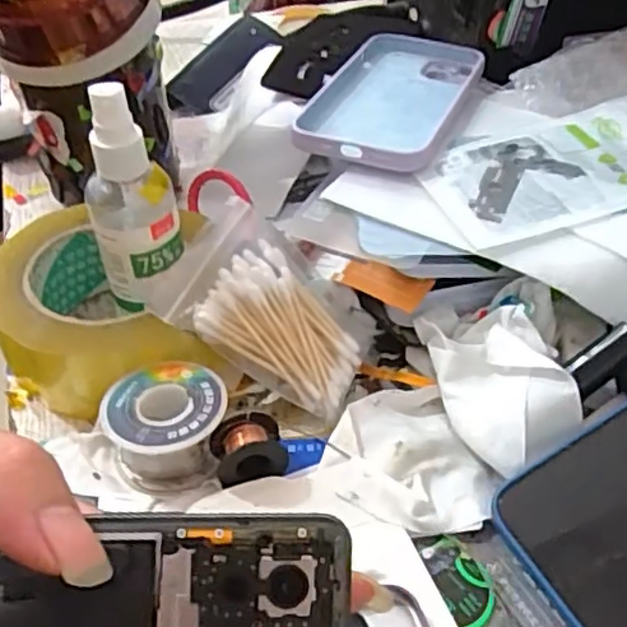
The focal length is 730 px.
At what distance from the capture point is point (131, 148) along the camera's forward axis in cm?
31.4

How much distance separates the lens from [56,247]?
0.38 metres

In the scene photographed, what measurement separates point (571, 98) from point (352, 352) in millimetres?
202

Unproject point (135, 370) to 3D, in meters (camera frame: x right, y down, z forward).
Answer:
(-0.080, 0.026, 0.332)

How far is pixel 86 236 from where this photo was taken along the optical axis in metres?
0.40

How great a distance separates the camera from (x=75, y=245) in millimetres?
395

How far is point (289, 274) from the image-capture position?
35.4 cm

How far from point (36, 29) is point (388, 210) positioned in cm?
19.2

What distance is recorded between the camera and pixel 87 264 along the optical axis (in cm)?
40.5

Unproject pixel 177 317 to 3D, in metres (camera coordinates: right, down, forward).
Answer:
(-0.061, 0.002, 0.330)

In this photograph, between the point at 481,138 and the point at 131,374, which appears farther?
the point at 481,138

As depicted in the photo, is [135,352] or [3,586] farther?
[135,352]

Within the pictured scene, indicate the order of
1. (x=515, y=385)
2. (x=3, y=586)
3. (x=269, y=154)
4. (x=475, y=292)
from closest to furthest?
1. (x=3, y=586)
2. (x=515, y=385)
3. (x=475, y=292)
4. (x=269, y=154)

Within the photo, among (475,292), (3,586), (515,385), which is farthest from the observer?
(475,292)

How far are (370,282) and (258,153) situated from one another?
177 millimetres

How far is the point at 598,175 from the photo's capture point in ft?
1.19

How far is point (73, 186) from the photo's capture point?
1.467ft

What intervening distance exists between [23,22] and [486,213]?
24.0 centimetres

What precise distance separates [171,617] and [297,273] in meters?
0.21

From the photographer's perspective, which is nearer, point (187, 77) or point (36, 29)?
point (36, 29)

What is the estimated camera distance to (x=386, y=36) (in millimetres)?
486

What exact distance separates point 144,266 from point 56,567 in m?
0.20

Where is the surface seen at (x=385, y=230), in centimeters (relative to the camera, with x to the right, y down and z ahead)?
(3.5, -4.0, 35.2)
